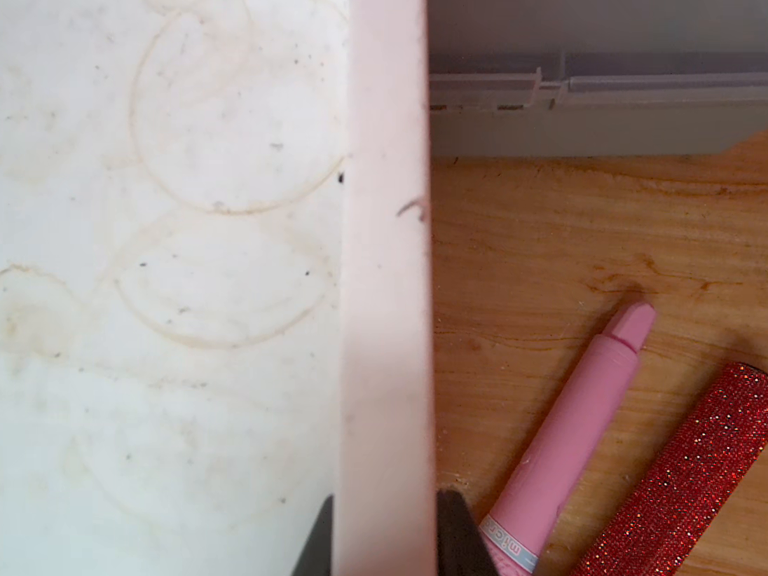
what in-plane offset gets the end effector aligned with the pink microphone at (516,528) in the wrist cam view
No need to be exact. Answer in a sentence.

In the wrist camera view, aligning the jaws with the pink microphone at (516,528) takes a move of 70 millimeters right and 177 millimeters down.

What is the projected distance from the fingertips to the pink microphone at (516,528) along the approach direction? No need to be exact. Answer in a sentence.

Looking down the gripper's axis, the fingertips are behind the pink microphone at (516,528) by 122 millimeters.

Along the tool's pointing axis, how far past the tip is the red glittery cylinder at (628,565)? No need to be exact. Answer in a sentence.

To be level with the red glittery cylinder, the gripper must still advance 106 millimeters.

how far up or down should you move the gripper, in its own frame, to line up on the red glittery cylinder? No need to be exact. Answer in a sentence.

Viewed through the wrist-mounted camera, the red glittery cylinder is displaced vertically from the gripper's boresight by 186 millimeters down.

